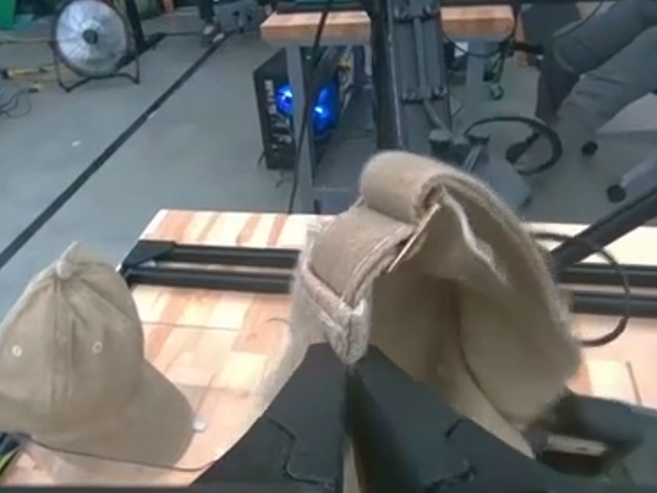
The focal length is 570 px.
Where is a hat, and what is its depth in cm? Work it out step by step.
Position in the image: (74, 391)
Opposite edges: (72, 453), (124, 285)
Span in the image = √((124 − 72)² + (453 − 285)²) = 176 px
Actual span ≈ 15.3 cm
Depth = focal length × actual span / span in the image = 570 × 15.3 / 176 = 49.6 cm
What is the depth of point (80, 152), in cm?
328.2
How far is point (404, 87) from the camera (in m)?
0.435
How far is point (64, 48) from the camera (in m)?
3.921
